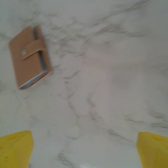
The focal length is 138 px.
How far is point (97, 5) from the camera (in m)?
0.202
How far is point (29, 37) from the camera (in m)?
0.252
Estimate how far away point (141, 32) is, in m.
0.167
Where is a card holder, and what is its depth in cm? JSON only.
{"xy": [30, 56], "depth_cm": 24.3}
